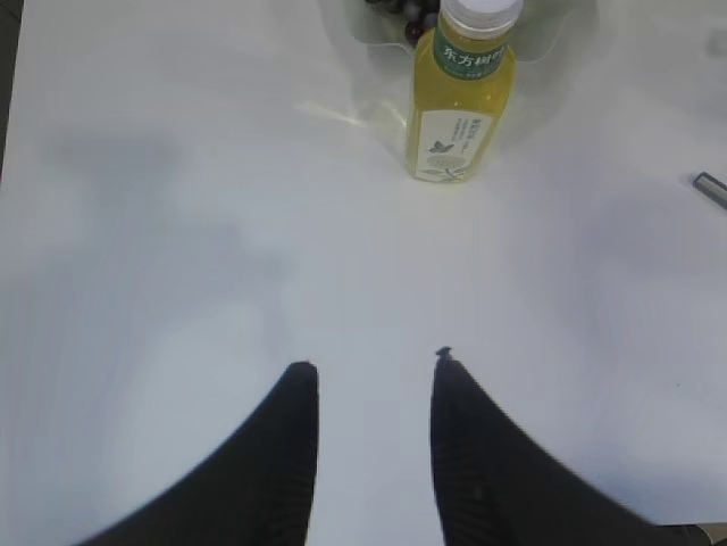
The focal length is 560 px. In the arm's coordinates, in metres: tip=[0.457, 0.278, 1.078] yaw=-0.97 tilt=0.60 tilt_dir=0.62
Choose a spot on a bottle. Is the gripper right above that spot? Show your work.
Bottle: pixel (462, 57)
Going straight down, the gripper lands at: (372, 390)
Gap right in the image ~ 0.048 m
Gap up in the image ~ 0.178 m
Image right, in the arm's axes = (cos(yaw), sin(yaw)) = (cos(-0.97), sin(-0.97)) = (0.565, -0.825)
Image up, in the arm's axes = (-sin(yaw), cos(yaw)) = (0.825, 0.565)
Move = gap right * image right + gap up * image up = 0.048 * (0.565, -0.825) + 0.178 * (0.825, 0.565) = (0.174, 0.061) m
Target = tip + move = (0.457, 0.278) + (0.174, 0.061) = (0.631, 0.339) m
Distance to move = sqrt(0.174**2 + 0.061**2) = 0.184 m
Lined up (within 0.02 m)? 0.184 >= 0.02, so no
